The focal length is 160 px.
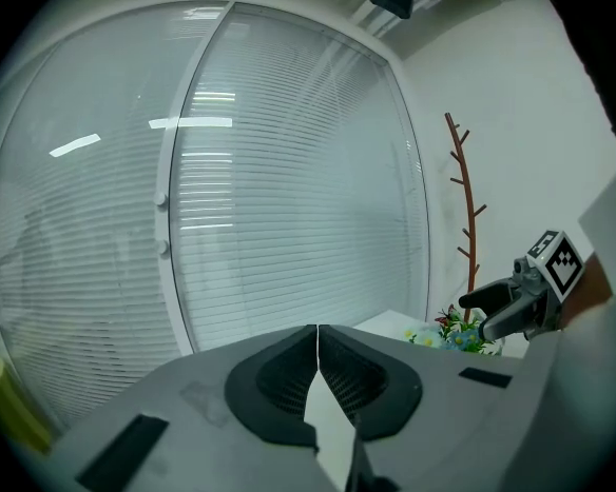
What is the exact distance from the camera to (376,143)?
532mm

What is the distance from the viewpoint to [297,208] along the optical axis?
403mm

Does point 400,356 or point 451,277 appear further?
point 451,277

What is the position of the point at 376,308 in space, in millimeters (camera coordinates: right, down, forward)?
(258, 237, 552)

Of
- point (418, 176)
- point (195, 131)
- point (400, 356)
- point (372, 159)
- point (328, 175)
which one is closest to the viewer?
point (400, 356)

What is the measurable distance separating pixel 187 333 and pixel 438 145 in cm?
143.5

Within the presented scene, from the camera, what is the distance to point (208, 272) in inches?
12.33

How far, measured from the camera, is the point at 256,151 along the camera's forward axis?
349 millimetres

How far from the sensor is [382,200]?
21.49 inches

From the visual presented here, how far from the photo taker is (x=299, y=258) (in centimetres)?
40.9

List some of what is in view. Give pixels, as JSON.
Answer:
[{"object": "flowers", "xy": [450, 334]}]

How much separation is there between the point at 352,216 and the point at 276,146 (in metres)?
0.298

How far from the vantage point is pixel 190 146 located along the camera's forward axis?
27.8 cm

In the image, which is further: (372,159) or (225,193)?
(372,159)

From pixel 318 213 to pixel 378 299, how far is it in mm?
397

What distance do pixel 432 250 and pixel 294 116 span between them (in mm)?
861

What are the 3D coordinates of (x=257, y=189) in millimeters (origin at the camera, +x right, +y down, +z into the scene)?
(-118, -135, 356)

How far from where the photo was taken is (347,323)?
1.616ft
